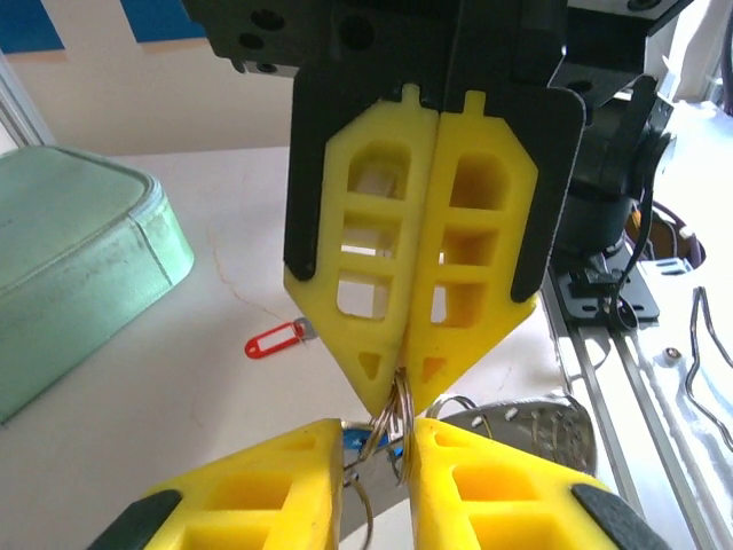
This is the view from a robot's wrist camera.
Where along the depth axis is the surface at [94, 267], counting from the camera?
Its depth is about 0.349 m.
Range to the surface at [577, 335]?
It's about 0.340 m away.
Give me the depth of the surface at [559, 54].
The camera is 0.076 m from the surface at [559, 54].
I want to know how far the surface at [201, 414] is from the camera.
Roughly 0.320 m.
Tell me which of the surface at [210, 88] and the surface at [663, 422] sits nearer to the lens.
It looks like the surface at [663, 422] is nearer.
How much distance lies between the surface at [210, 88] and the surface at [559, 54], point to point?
~0.686 m
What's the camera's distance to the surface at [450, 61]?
0.075 m, roughly.
